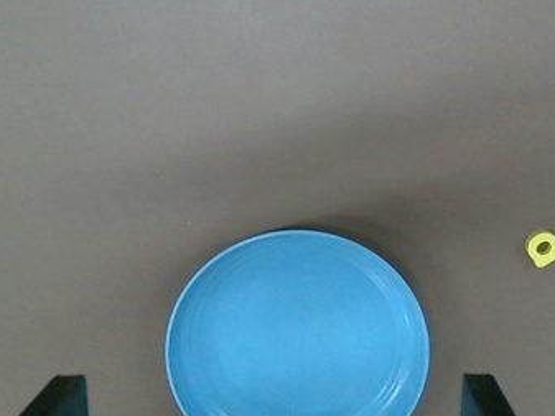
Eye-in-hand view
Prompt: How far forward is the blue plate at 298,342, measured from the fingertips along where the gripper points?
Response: Approximately 12.7 inches.

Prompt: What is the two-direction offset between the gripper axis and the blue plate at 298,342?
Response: Left: 0.1 inches, down: 4.6 inches.

